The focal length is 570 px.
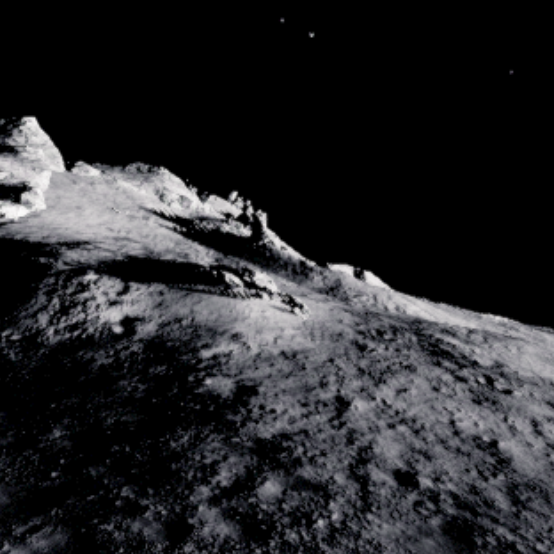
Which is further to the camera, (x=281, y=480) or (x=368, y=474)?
(x=368, y=474)

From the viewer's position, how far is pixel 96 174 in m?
75.6

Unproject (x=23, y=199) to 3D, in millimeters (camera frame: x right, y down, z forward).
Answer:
(-21177, -6163, 48924)

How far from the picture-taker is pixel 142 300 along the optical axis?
24909mm

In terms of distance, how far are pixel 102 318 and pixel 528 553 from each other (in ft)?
57.7

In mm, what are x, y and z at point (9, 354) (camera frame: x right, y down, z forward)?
(-8027, 2411, 17068)

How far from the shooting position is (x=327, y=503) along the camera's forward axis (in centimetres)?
863

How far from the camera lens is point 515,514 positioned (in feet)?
30.9

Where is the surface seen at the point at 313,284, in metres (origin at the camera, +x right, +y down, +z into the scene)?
(3.61, 1.08, 55.89)

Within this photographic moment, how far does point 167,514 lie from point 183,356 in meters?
12.1

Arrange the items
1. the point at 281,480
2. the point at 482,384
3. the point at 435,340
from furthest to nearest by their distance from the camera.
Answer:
1. the point at 435,340
2. the point at 482,384
3. the point at 281,480

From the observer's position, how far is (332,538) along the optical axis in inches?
290

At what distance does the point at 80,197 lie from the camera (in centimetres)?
6142

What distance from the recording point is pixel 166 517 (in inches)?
288

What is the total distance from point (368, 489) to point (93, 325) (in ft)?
47.2

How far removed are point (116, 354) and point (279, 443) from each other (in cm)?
841

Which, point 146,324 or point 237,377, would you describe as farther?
point 146,324

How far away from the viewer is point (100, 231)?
49971mm

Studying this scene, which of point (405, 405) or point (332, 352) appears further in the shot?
point (332, 352)

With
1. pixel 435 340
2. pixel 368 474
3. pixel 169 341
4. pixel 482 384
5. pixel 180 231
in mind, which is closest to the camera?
pixel 368 474

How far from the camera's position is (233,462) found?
9.91 meters

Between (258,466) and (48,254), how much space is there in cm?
2209

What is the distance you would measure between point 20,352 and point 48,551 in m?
12.5
